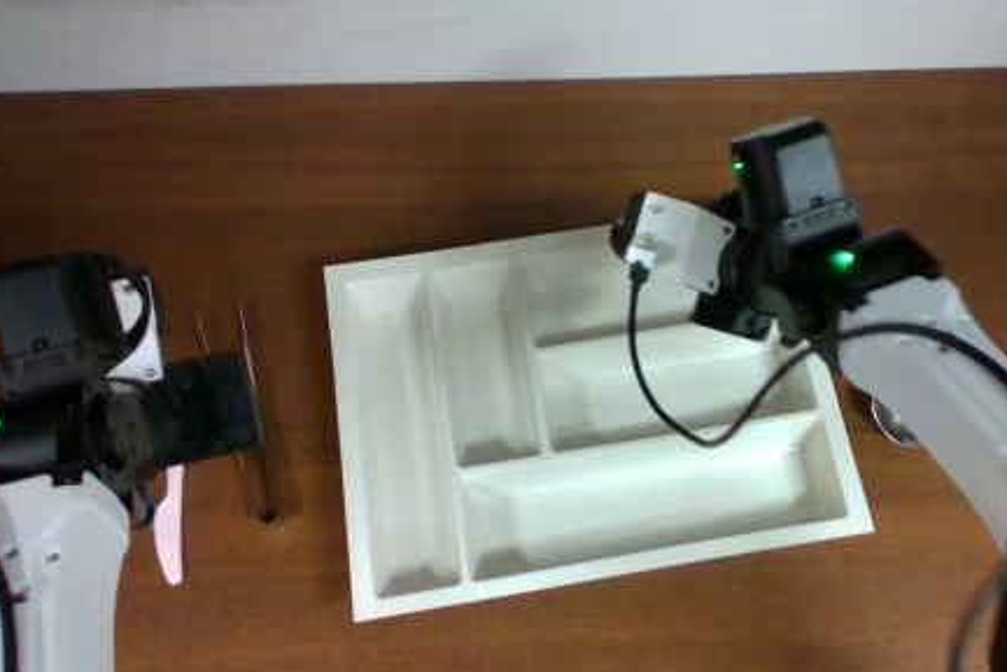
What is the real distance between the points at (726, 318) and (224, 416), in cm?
35.6
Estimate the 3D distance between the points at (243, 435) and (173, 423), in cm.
5.3
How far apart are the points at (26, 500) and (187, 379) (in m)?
0.215
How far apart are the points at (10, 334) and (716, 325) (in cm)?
45.2
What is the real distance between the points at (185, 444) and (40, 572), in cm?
23.2
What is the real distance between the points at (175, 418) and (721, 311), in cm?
38.0
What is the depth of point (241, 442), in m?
0.712
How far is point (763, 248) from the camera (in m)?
0.714
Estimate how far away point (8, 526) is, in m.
0.471
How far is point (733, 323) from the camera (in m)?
0.782
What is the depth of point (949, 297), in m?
0.577
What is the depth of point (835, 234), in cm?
65.6
